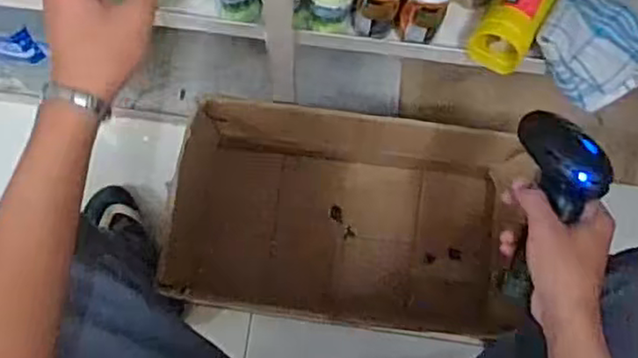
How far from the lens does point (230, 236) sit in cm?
111.8

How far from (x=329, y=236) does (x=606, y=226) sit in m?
0.624

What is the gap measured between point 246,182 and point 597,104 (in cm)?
56.5

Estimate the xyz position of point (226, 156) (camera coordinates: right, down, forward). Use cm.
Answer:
(-15.2, -3.7, 108.1)

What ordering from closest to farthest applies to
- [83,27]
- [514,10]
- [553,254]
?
[83,27] → [553,254] → [514,10]

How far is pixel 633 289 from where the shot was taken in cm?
61.7

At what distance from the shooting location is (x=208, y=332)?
106.0 cm

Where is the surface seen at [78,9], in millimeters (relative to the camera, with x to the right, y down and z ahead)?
(-162, -115, 442)

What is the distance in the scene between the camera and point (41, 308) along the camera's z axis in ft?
1.427

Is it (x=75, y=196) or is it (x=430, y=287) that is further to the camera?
(x=430, y=287)

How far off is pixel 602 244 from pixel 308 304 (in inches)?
26.05

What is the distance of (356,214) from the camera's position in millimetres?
1146

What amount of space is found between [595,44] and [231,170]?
587 millimetres

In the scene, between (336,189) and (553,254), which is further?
(336,189)

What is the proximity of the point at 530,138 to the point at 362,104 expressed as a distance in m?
0.578

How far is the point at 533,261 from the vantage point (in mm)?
562

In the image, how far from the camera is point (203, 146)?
1.070m

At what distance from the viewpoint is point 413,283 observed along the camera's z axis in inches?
45.61

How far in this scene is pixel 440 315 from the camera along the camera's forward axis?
116.0cm

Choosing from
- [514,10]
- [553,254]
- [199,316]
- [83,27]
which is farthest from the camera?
[199,316]

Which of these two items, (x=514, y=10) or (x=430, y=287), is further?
(x=430, y=287)

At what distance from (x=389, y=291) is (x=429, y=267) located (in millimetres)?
82

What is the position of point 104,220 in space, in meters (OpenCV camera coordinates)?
(-0.354, 0.069, 1.080)
